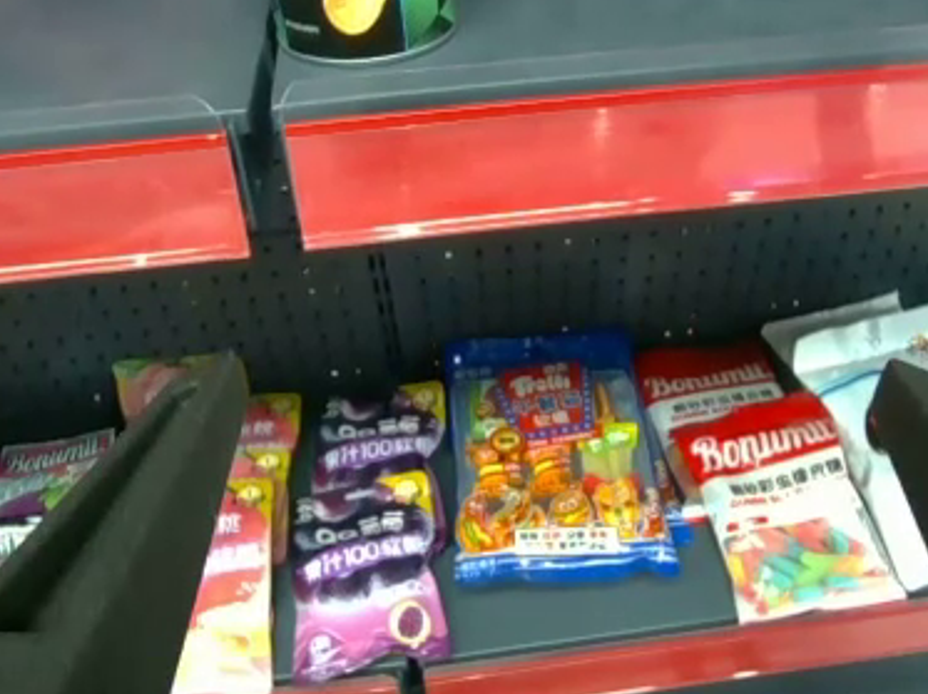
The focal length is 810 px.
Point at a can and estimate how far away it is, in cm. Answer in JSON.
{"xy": [364, 11], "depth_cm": 26.0}
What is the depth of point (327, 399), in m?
0.739
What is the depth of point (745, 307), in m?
0.753
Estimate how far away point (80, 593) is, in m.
0.080
